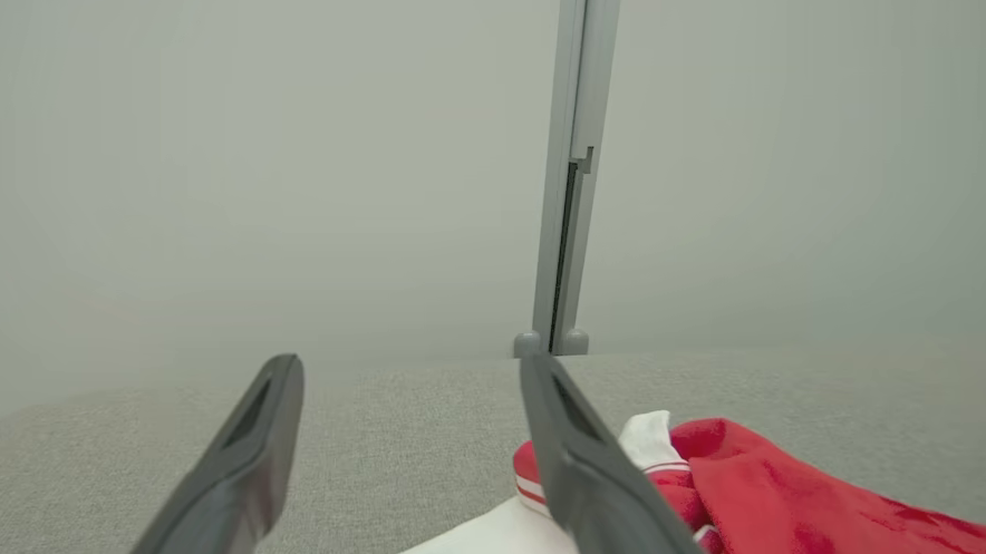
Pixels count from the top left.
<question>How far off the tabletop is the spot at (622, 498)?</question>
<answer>It's 6.4 in up.</answer>
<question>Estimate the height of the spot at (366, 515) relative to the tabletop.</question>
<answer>Its height is 0.0 in.</answer>
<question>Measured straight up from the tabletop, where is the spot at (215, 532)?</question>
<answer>Its height is 6.5 in.</answer>
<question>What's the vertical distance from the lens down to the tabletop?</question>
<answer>It's 8.4 in up.</answer>
